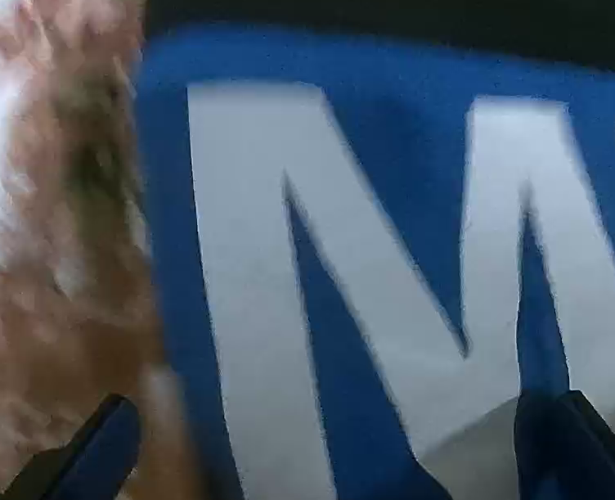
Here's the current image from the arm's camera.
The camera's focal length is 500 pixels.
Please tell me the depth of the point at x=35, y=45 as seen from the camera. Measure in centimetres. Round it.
22 centimetres

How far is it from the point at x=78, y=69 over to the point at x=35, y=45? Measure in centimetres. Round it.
5 centimetres

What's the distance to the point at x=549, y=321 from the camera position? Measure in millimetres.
120 millimetres

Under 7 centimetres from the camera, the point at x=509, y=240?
nope

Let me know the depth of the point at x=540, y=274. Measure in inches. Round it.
5 inches

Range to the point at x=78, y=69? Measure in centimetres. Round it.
20 centimetres

